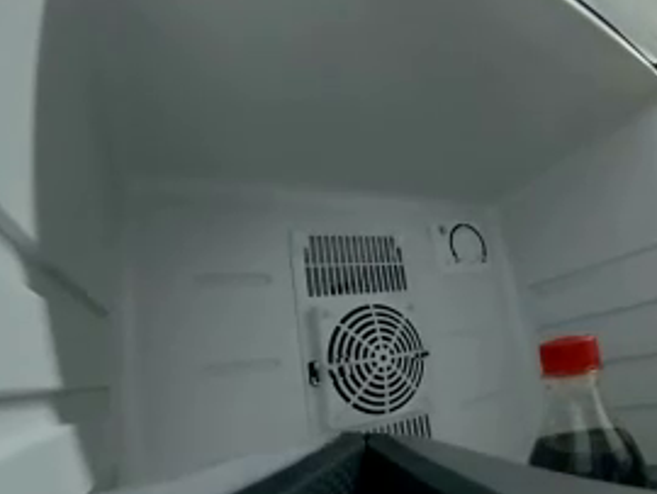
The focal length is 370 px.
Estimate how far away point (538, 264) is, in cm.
32.2
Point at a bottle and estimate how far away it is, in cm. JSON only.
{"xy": [580, 441], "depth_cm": 14.2}
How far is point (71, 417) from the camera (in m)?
0.108
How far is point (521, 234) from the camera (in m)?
0.338
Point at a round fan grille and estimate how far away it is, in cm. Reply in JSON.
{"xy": [373, 346], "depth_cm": 25.8}
